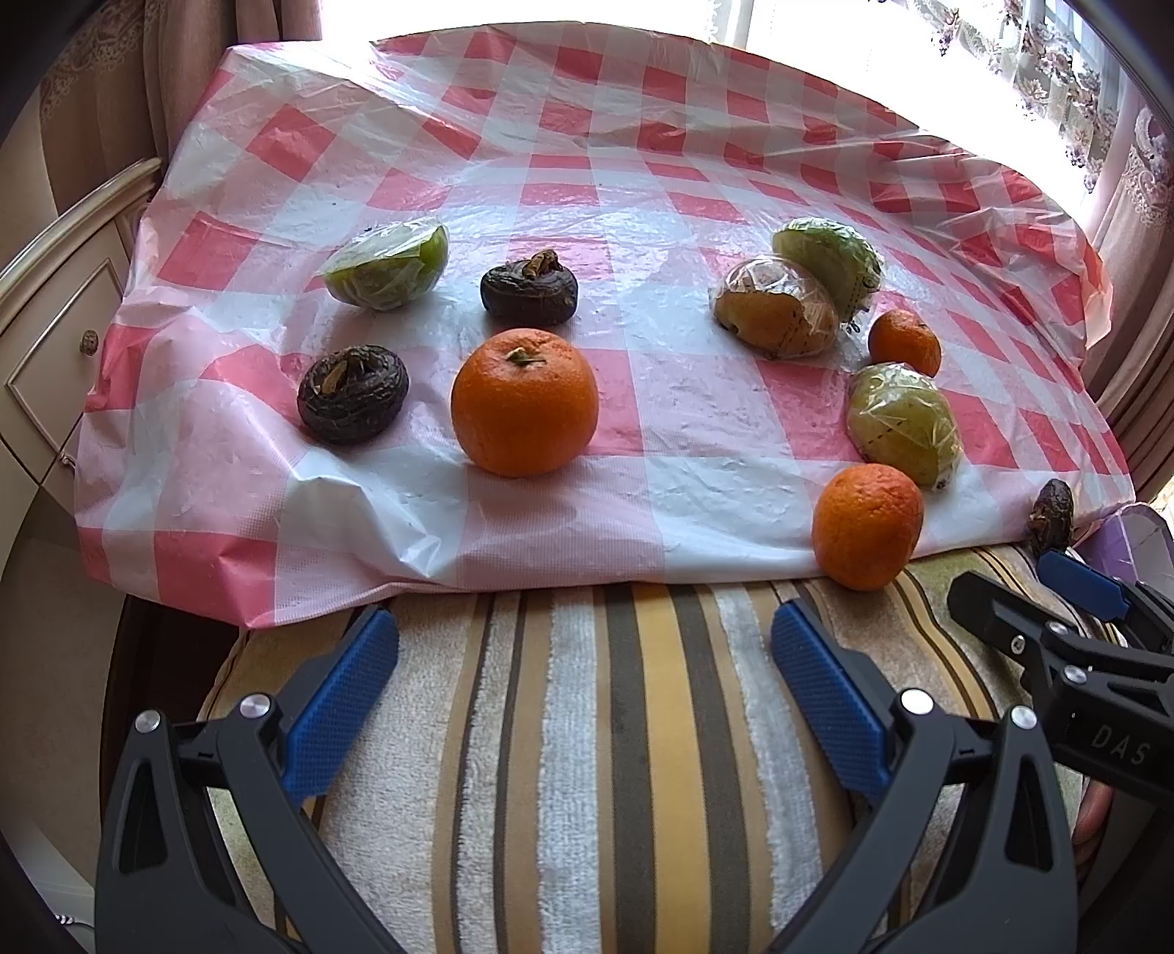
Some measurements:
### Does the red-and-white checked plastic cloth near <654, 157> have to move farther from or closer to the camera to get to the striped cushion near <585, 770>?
closer

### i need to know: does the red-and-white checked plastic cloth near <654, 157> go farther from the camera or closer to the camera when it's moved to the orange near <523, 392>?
closer

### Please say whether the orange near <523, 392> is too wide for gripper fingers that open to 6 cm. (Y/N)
N

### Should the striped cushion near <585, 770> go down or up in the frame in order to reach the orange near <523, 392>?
up

